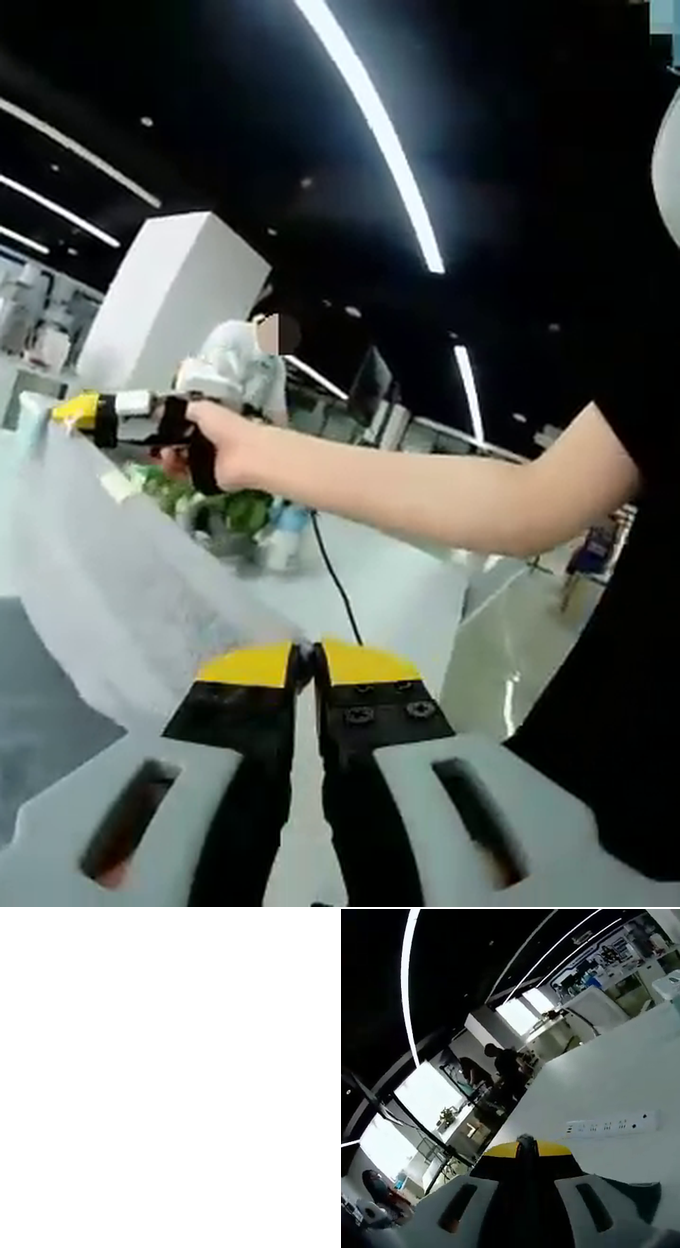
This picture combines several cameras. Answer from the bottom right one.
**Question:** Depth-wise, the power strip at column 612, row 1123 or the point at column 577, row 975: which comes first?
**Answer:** The nearer to the camera, of the power strip at column 612, row 1123 and the point at column 577, row 975, is the power strip at column 612, row 1123.

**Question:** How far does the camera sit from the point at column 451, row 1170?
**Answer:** The z-distance from the camera to the point at column 451, row 1170 is 2.74 meters.

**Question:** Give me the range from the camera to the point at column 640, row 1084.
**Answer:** Looking through the camera, the point at column 640, row 1084 is about 0.28 meters away.

